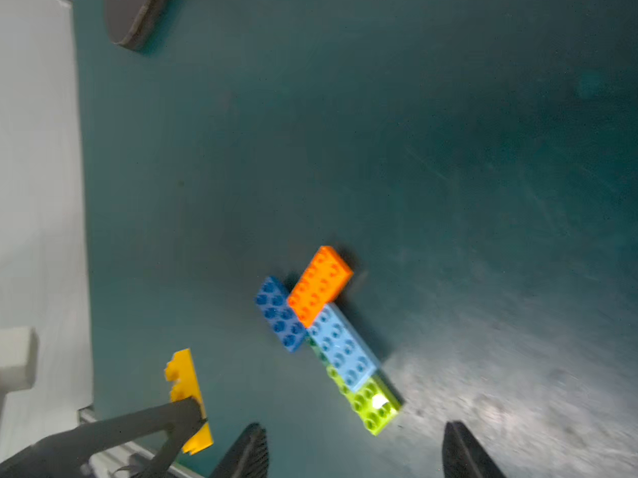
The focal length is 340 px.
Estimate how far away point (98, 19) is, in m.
0.577
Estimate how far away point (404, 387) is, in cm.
27.2
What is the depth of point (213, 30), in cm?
40.6
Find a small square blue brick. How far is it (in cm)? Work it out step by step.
Location: (272, 298)
Endpoints: (262, 283), (299, 346)
Apparent size = sqrt((299 - 262)^2 + (346 - 283)^2) = 73 px
Actual size ≈ 6.7 cm
Depth = focal length * actual size / apparent size = 340 * 6.7 / 73 = 31.2 cm
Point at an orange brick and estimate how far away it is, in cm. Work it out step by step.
Location: (326, 276)
Endpoints: (296, 314), (340, 256)
Apparent size = sqrt((340 - 296)^2 + (314 - 256)^2) = 73 px
Actual size ≈ 6.4 cm
Depth = focal length * actual size / apparent size = 340 * 6.4 / 73 = 29.8 cm
